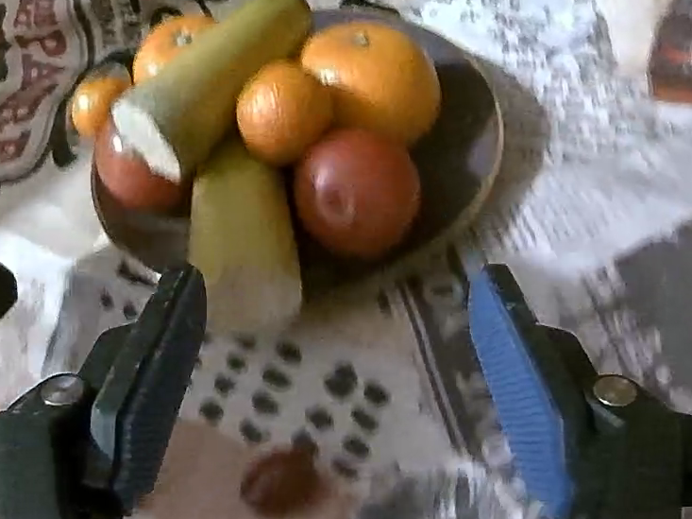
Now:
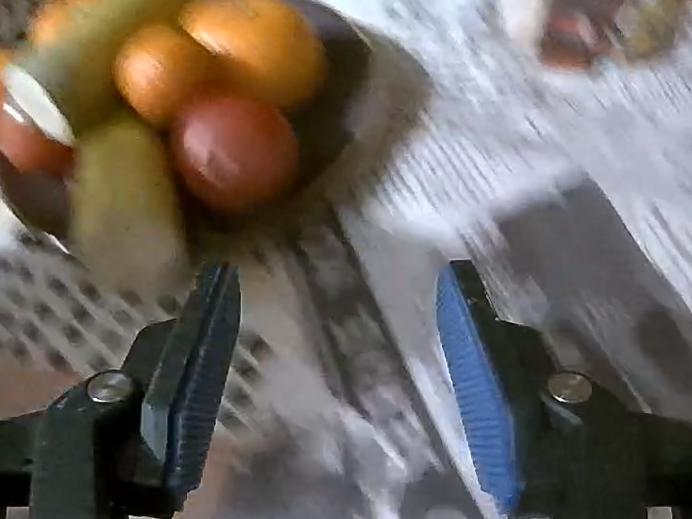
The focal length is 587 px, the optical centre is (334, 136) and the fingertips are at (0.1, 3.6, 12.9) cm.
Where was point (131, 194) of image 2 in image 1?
[246, 233]
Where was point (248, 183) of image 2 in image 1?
[369, 224]
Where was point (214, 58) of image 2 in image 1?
[328, 89]
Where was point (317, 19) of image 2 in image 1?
[431, 48]
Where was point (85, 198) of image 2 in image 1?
[196, 235]
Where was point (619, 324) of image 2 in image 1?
out of view
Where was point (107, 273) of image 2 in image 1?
[221, 316]
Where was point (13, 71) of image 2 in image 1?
[118, 102]
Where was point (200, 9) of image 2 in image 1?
[311, 38]
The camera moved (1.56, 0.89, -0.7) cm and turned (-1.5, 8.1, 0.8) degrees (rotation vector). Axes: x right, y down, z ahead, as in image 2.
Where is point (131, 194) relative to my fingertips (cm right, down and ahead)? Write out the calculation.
Match in image 1: (246, 233)
Lens distortion: too large to triangulate
Depth by eye: about 18.4 cm
Right of the camera: about -6.7 cm
Down from the camera: about 1.9 cm
Offset = (right, down, depth) - fingertips = (-6.7, 1.9, 18.4) - (0.1, 3.6, 12.9) = (-6.8, -1.7, 5.5) cm
If I closed now, would that point be between the fingertips? no
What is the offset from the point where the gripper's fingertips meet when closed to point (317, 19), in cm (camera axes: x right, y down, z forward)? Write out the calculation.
Match in image 1: (431, 48)
Lens distortion: small
Corrected for the turn = (431, 48) rotated by (1.5, -8.1, -0.8) degrees = (346, 33)
Parallax in x = 346 - 317 = 29 px
Pixels from centre = 346 - 334 = 12 px
Depth = (focal length * move right - pixels from centre * move ahead) / parallax = (587 * 1.56 - 12 * (-0.7)) / 29 = (915.72 - (-8.4)) / 29 = 924.12 / 29 = 31.9 cm
Right of the camera = (x - centre x) * depth / focal length = (317 - 334) * 31.9 / 587 = -0.9 cm
Down from the camera = (y - centre y) * depth / focal length = (19 - 136) * 31.9 / 587 = -6.4 cm
Offset = (right, down, depth) - fingertips = (-0.9, -6.4, 31.9) - (0.1, 3.6, 12.9) = (-1.0, -10.0, 19.0) cm
If I closed now, would that point be between the fingertips? no
